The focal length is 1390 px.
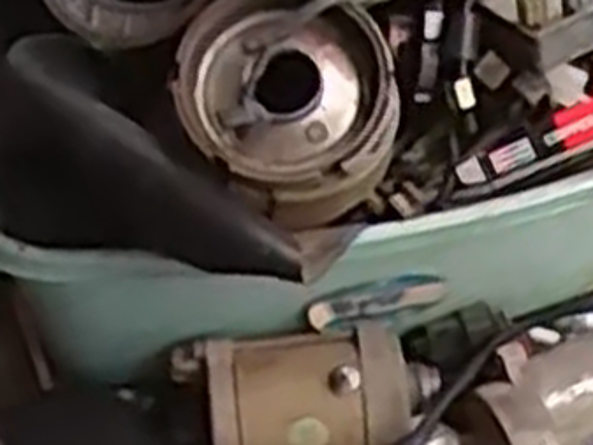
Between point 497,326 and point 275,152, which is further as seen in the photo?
point 497,326

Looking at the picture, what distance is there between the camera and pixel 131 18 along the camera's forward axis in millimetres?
706

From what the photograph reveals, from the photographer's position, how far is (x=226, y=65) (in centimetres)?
66.5

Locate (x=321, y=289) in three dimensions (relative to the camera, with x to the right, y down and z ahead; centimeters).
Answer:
(1.3, 3.5, 73.1)

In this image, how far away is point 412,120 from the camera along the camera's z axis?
718 mm

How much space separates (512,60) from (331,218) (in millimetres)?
121

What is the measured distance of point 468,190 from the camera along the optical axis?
706 millimetres

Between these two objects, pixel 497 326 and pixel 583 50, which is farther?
pixel 497 326

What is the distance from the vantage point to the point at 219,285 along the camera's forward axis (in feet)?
2.317

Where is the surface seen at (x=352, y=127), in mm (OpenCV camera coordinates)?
(27, -45, 657)

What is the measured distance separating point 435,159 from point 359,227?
6.3cm

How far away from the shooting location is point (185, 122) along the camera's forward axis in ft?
2.116

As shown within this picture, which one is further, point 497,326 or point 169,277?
point 497,326

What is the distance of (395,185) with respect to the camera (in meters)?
0.717

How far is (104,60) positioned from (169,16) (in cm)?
4.3

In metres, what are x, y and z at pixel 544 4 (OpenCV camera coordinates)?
(0.121, -0.107, 0.672)

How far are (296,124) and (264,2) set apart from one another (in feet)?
0.209

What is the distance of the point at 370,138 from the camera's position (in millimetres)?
653

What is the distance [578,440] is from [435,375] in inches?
3.46

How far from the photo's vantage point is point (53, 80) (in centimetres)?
67.8

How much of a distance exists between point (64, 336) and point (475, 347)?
0.228 metres
